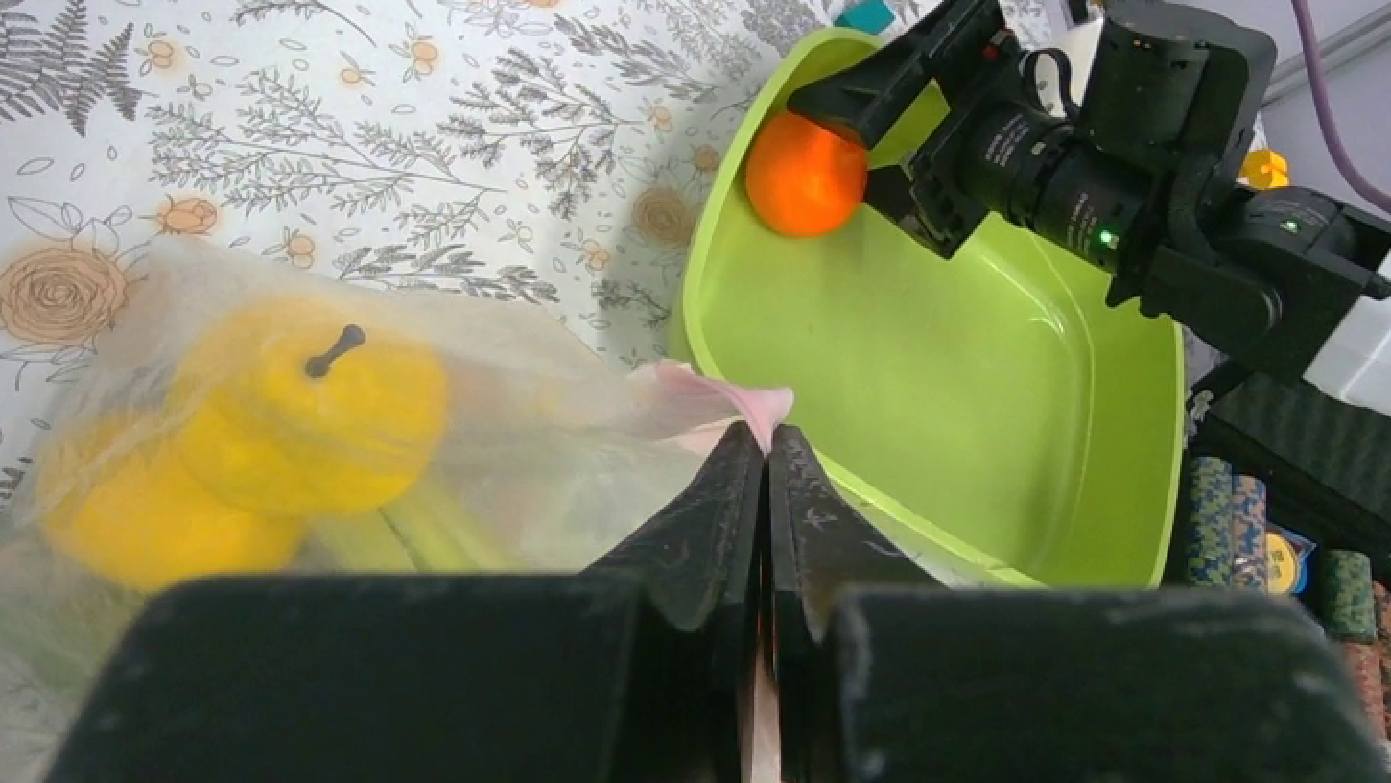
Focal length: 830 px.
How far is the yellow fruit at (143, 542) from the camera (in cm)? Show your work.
True span ≈ 4.6 cm
Opposite edges: (118, 582), (191, 471)
Apparent span = √((191 - 118)² + (582 - 471)²) = 133 px
Depth = focal length × true span / apparent span = 830 × 4.6 / 133 = 28.7 cm
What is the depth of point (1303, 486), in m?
0.689
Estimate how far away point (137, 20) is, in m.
0.377
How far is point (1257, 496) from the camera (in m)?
0.638
